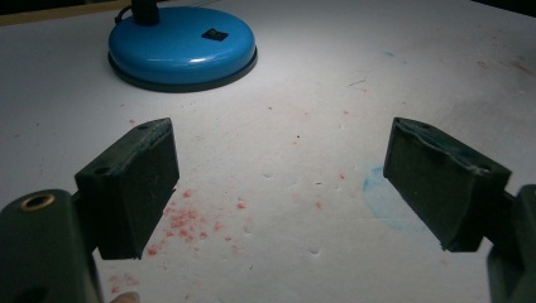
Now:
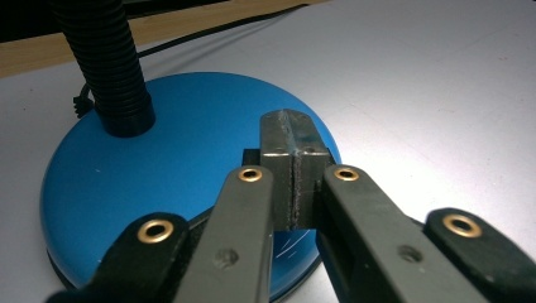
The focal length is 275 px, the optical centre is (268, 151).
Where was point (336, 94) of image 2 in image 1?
[266, 27]
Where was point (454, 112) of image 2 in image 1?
[334, 36]
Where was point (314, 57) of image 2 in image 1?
[257, 12]
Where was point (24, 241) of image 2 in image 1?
[97, 69]
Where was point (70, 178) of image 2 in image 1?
[121, 36]
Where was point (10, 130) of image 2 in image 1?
[78, 36]
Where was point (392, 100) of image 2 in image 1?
[299, 30]
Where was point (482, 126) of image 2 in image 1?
[348, 41]
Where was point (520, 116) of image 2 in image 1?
[373, 38]
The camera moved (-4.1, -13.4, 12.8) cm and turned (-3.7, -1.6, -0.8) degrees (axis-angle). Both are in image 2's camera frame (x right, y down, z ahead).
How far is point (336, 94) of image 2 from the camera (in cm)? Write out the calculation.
In image 1: (266, 27)
Lens distortion: small
Corrected for the turn = (266, 27) rotated by (3.7, 1.6, 0.8) degrees = (276, 5)
Disparity in y = 5 − 94 = -89 px
Pixels from centre = 5 − 151 = -146 px
Depth = (focal length × move down − pixels from centre × move ahead) ÷ disparity = (275 × (-13.4) − (-146) × 12.8) ÷ (-89) = (-3685 − (-1868.8)) ÷ (-89) = -1816.2 ÷ (-89) = 20.4 cm
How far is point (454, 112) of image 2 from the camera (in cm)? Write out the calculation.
In image 1: (334, 36)
Lens distortion: small
Corrected for the turn = (334, 36) rotated by (3.7, 1.6, 0.8) degrees = (346, 15)
Disparity in x = 346 − 454 = -108 px
Pixels from centre = 346 − 268 = 78 px
Depth = (focal length × move right − pixels from centre × move ahead) ÷ disparity = (275 × (-4.1) − 78 × 12.8) ÷ (-108) = (-1127.5 − 998.4) ÷ (-108) = -2125.9 ÷ (-108) = 19.7 cm
